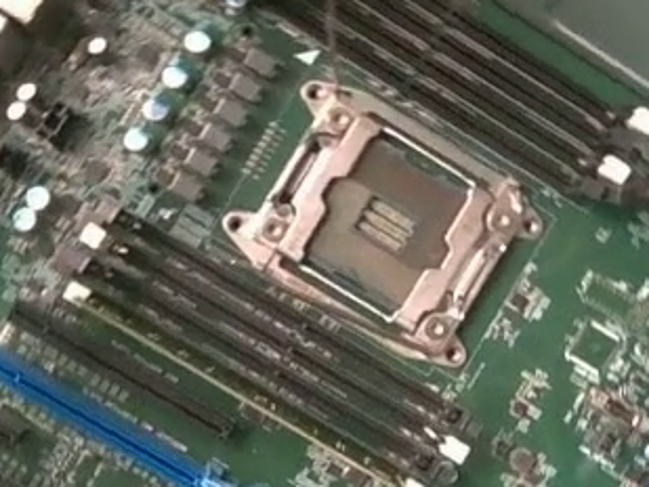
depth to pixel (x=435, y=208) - 31 centimetres
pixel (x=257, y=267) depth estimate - 31 centimetres
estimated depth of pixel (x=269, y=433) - 31 centimetres
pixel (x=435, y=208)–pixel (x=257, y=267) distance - 7 centimetres
